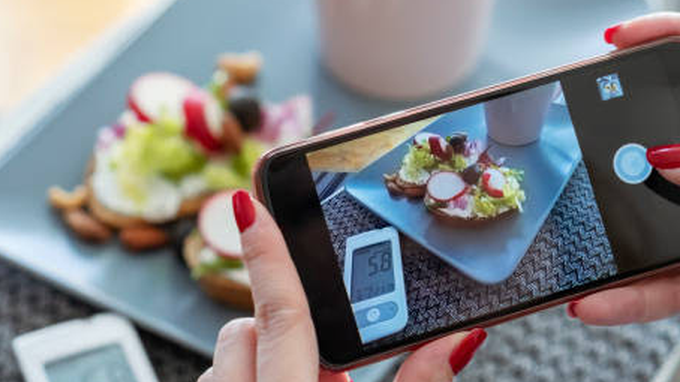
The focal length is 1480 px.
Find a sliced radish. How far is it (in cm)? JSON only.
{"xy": [158, 96], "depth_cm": 59.0}
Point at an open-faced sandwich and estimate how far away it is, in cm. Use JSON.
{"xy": [175, 152], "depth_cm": 57.0}
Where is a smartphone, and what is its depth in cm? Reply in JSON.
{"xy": [498, 199], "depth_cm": 46.7}
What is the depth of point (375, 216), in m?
0.461
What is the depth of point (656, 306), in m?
0.492
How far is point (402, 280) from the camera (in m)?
0.463
